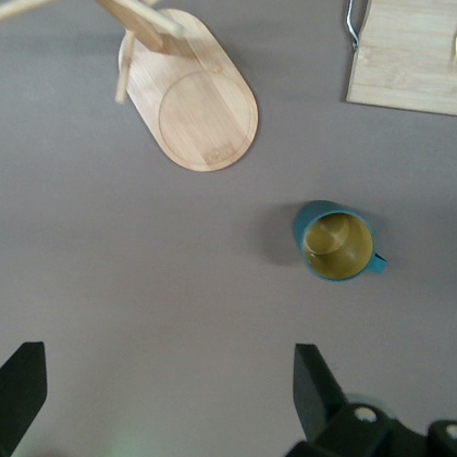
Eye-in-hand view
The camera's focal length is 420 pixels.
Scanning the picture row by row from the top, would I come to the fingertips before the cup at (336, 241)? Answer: no
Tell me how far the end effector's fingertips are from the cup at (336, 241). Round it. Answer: about 17 inches
